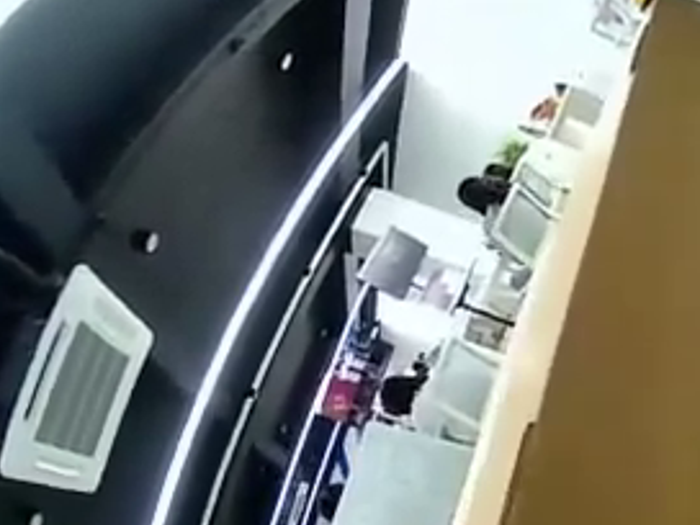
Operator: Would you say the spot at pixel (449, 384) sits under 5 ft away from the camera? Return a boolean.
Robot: false
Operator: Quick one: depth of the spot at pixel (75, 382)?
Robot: ~7.7 ft
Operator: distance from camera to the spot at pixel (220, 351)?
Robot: ~13.9 ft
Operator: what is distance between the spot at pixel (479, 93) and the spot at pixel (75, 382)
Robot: ~15.9 ft
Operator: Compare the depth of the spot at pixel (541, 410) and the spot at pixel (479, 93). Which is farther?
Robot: the spot at pixel (479, 93)
